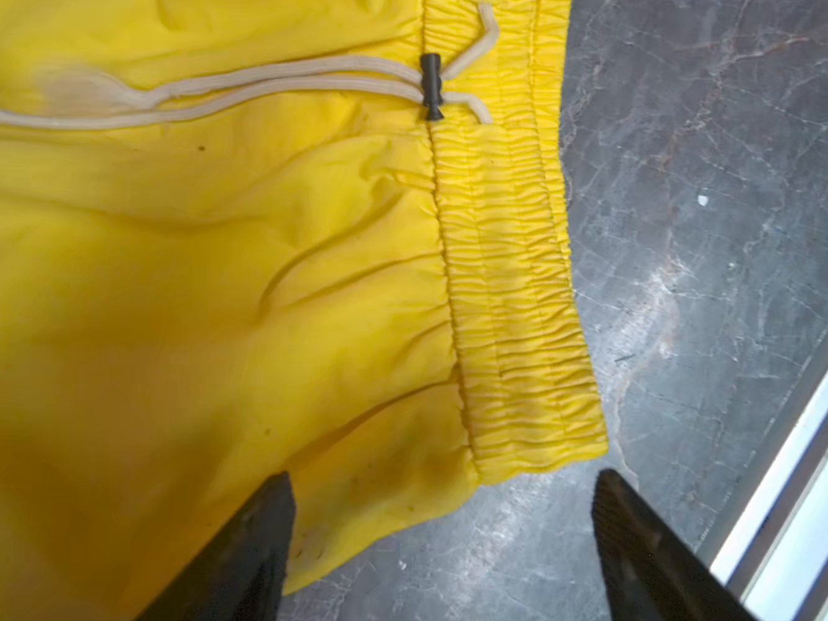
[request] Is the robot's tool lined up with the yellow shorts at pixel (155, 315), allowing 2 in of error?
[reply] no
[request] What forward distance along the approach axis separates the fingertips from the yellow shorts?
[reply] 3.1 in
